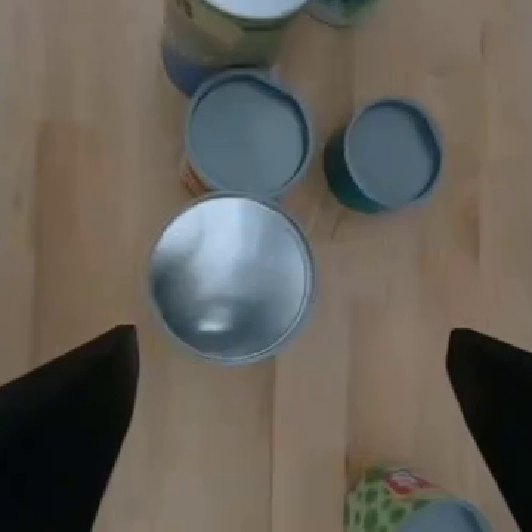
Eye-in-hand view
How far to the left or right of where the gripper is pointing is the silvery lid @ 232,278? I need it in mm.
Left: 21 mm.
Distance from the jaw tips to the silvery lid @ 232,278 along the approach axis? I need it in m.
0.082 m.
